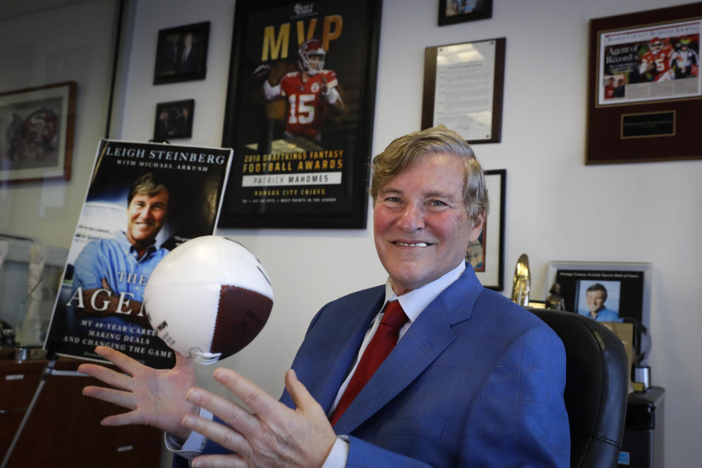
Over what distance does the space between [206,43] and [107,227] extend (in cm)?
116

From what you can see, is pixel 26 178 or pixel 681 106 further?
pixel 26 178

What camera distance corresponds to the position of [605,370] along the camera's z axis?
1.06 meters

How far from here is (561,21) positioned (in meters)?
2.19

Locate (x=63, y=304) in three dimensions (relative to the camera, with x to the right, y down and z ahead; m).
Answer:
(-1.18, 0.29, 2.33)

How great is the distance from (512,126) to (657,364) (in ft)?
3.27

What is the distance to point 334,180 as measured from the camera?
2.54 m

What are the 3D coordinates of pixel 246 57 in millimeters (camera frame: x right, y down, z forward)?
(-527, -887, 2844)

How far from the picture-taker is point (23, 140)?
8.65 feet

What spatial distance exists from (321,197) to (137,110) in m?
1.29

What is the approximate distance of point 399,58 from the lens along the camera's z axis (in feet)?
8.21

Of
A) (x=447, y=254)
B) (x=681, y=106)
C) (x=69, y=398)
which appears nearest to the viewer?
(x=447, y=254)

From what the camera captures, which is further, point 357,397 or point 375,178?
point 375,178

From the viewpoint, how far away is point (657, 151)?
1.97 metres

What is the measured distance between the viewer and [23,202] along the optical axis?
2.63m

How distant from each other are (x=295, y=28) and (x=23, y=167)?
4.72 feet

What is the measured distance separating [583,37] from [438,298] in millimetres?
1463

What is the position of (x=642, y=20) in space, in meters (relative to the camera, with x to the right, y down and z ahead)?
(1.05, -0.77, 2.05)

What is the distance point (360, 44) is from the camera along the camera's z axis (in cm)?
258

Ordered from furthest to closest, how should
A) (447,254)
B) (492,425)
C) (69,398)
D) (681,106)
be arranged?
(69,398), (681,106), (447,254), (492,425)

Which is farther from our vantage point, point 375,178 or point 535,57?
point 535,57

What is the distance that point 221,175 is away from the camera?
243 cm

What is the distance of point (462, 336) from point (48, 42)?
2.64 meters
